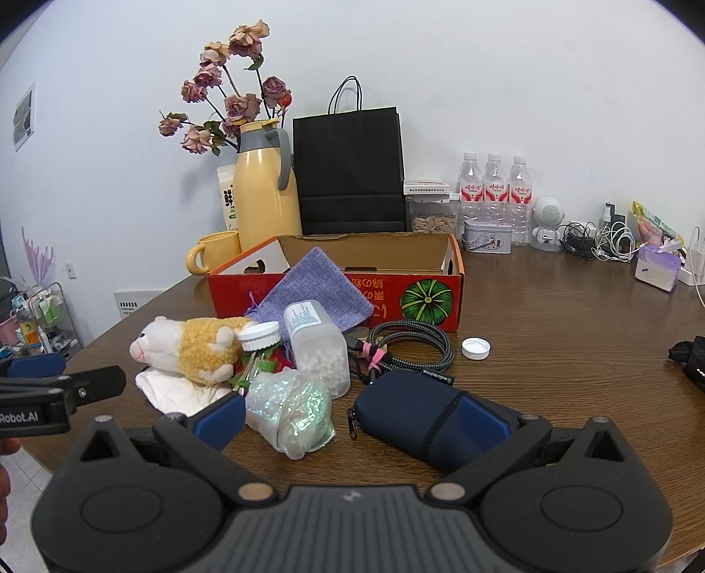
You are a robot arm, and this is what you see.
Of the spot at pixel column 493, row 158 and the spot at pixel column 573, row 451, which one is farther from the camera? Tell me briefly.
The spot at pixel column 493, row 158, I'd say.
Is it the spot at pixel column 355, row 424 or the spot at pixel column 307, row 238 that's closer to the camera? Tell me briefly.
Looks like the spot at pixel column 355, row 424.
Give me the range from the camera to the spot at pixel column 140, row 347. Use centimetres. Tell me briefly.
26.8 cm.
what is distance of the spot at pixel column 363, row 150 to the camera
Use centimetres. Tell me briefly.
It's roughly 65.9 cm from the lens.
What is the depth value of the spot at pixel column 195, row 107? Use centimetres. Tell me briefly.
Around 76.9 cm.
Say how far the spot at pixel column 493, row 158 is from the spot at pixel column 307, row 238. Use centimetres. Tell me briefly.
49.4 cm
